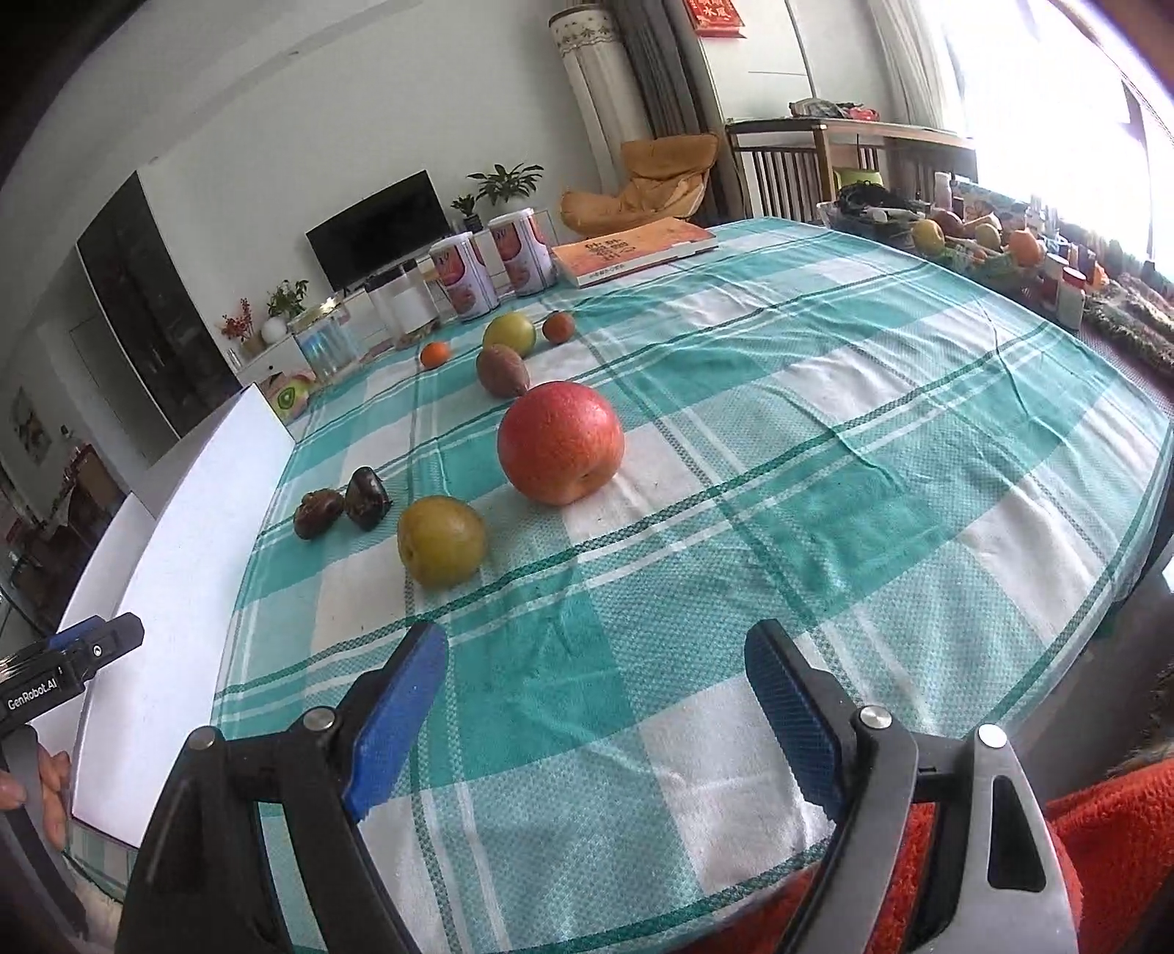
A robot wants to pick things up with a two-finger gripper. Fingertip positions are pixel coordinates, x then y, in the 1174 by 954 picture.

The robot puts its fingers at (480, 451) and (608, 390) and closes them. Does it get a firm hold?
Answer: No

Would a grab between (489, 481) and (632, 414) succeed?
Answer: Yes

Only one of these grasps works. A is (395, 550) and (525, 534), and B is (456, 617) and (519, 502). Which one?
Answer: A

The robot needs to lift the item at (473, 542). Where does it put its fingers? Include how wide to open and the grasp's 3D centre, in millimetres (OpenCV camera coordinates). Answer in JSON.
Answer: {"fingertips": [[413, 612], [477, 504]], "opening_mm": 75, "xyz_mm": [-80, 27, 235]}

